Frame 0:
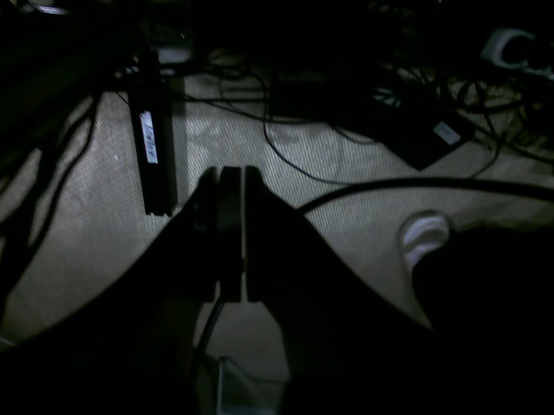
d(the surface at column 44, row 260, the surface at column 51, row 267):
27 mm
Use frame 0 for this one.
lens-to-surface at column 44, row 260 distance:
790 mm
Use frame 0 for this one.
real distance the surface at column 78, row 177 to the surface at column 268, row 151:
410 mm
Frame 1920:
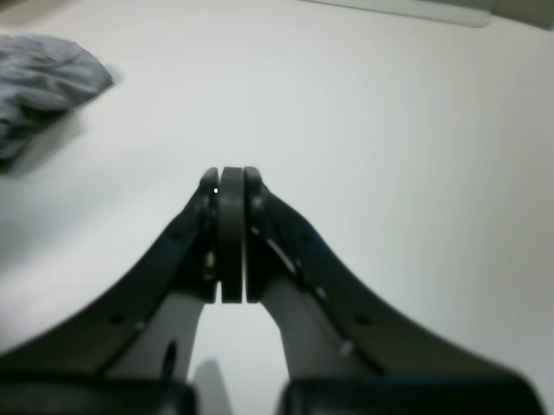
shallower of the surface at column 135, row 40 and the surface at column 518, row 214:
The surface at column 518, row 214
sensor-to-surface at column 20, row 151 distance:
314 mm
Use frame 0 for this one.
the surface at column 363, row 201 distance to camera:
732 mm
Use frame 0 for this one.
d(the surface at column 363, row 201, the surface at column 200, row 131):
391 mm
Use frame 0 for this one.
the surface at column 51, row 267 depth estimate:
806 mm
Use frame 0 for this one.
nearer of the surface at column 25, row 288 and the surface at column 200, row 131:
The surface at column 200, row 131
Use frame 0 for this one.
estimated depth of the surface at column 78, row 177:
649 mm
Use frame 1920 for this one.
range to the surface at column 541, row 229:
308 mm
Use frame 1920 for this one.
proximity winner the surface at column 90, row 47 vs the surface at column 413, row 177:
The surface at column 413, row 177
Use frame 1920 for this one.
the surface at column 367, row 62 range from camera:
442 mm
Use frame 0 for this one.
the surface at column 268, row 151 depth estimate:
651 mm
